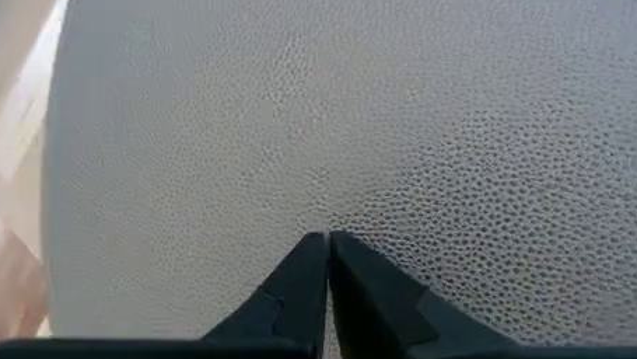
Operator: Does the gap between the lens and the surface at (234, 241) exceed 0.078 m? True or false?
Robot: True.
